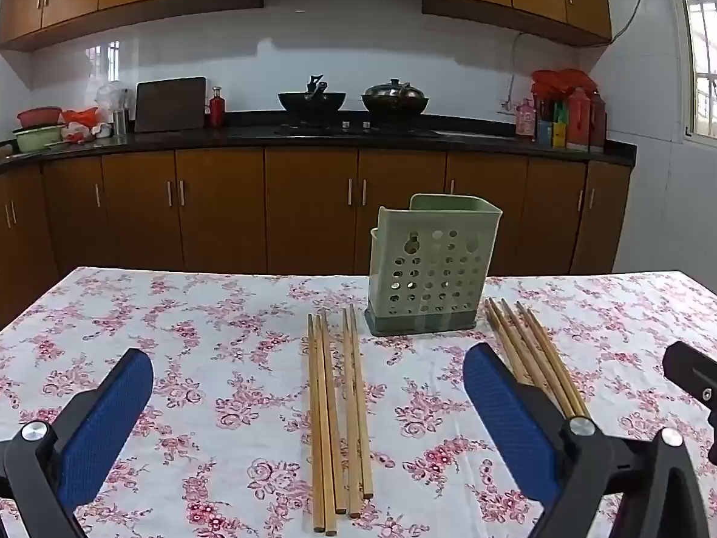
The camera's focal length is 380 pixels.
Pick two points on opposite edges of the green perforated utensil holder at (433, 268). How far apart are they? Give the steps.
Physical size ≈ 15.8 cm
Edge pixels: (427, 333), (439, 194)
Size in pixels = √((439 − 427)² + (333 − 194)²) = 140 px
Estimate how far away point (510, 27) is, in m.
1.72
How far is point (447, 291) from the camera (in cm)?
38.6
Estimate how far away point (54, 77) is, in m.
1.86
